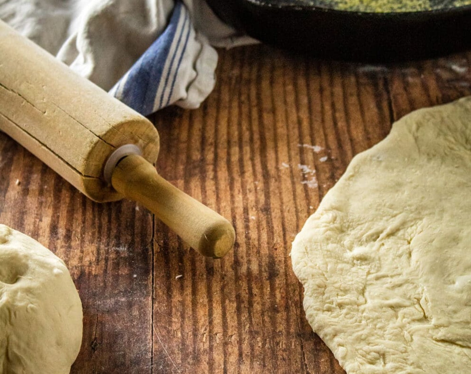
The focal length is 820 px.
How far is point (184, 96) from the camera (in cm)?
64.1
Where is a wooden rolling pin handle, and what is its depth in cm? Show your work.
Pixel: (173, 207)
Opposite edges: (116, 164), (229, 249)
Size in the image = sqrt((229 - 116)^2 + (249 - 164)^2) = 141 px
Actual size ≈ 9.0 cm
Depth = focal length * actual size / size in the image = 820 * 9.0 / 141 = 52.3 cm
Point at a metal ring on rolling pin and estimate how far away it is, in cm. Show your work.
Pixel: (118, 158)
Opposite edges: (103, 174), (135, 144)
Size in the image = sqrt((135 - 103)^2 + (174 - 144)^2) = 44 px
Actual size ≈ 2.9 cm
Depth = focal length * actual size / size in the image = 820 * 2.9 / 44 = 54.0 cm
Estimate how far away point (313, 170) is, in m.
0.602
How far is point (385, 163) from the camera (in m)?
0.577
